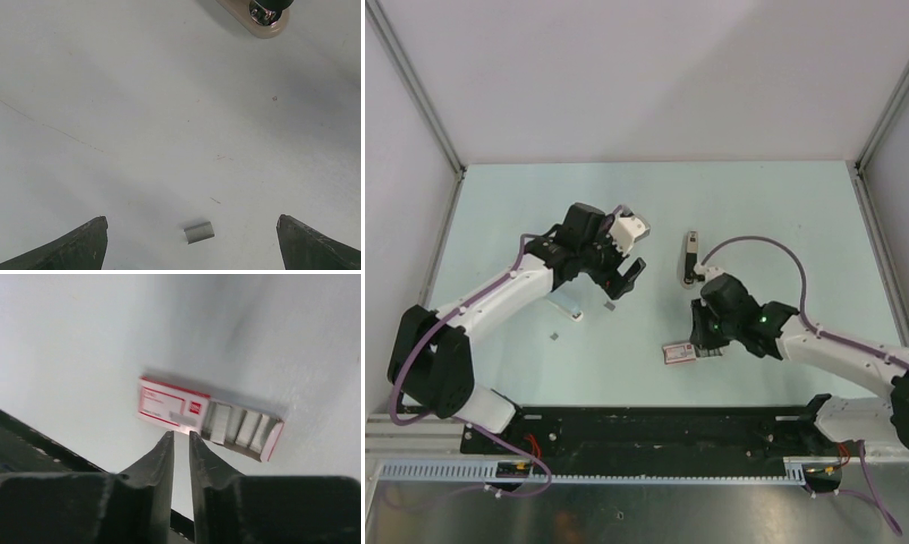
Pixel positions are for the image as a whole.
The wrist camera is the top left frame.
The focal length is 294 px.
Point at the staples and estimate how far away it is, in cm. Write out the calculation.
Position in the image: (198, 233)
Edges: (186, 236), (213, 227)
Apparent size = √((213 − 186)² + (236 − 227)²) = 28 px
Real size ≈ 2.6 cm
Depth = focal length × real size / apparent size = 294 × 2.6 / 28 = 27.3 cm
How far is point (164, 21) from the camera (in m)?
0.255
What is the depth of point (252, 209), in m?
0.266
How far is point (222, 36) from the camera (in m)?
0.253
